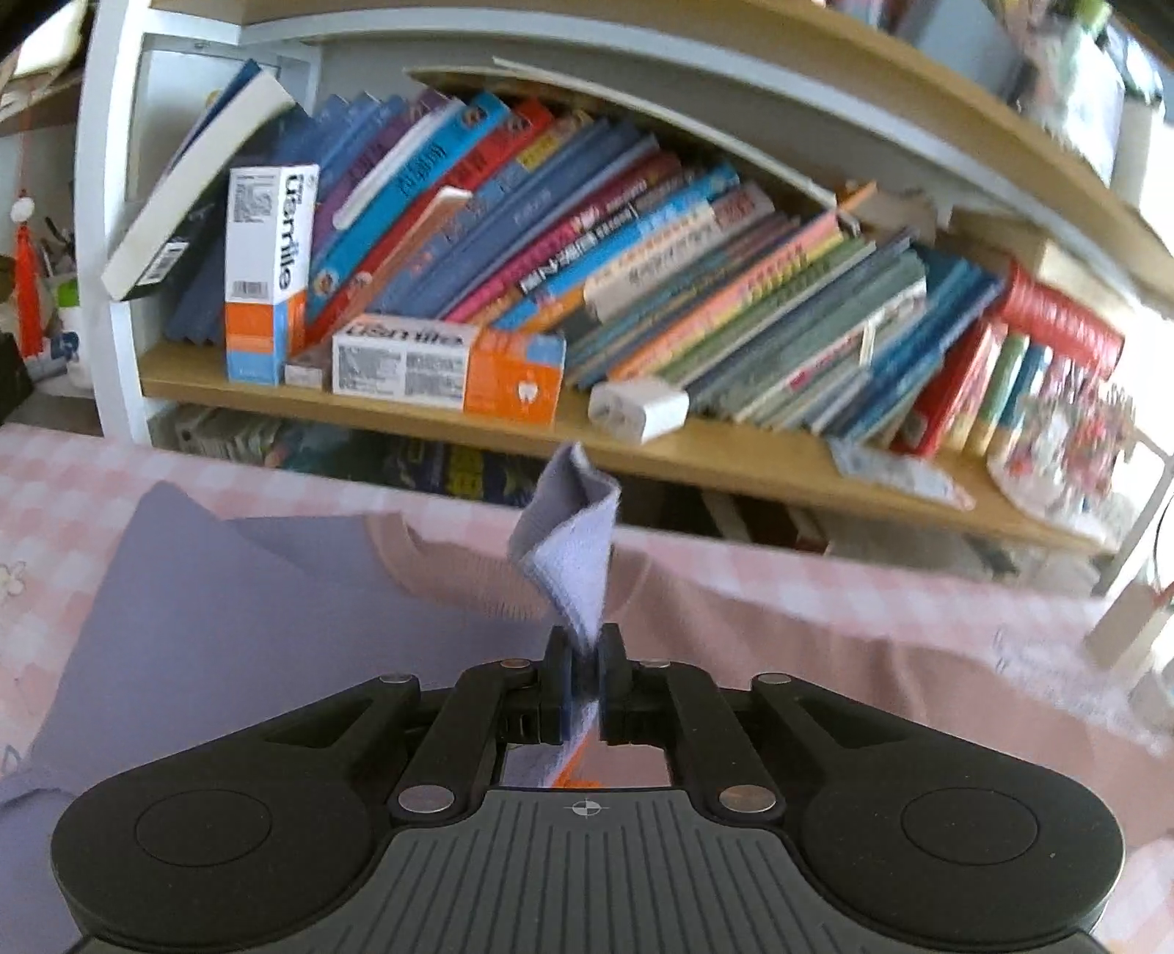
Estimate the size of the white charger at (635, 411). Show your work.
Physical size ~ 6.6 cm
Endpoints: (587, 411), (687, 411)
Size in the image = 687 - 587 = 100 px
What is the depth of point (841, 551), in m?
0.467
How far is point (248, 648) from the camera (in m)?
0.191
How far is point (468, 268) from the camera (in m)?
0.331
